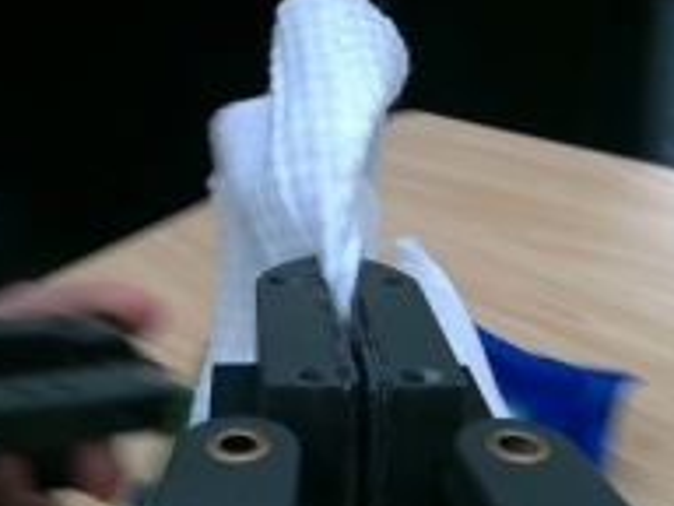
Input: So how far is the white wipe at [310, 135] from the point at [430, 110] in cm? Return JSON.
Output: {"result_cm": 149.5}
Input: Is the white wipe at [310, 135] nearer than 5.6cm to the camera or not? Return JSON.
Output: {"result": false}
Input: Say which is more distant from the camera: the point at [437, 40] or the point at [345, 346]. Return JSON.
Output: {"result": "point at [437, 40]"}
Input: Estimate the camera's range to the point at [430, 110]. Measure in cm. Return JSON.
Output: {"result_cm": 159.6}
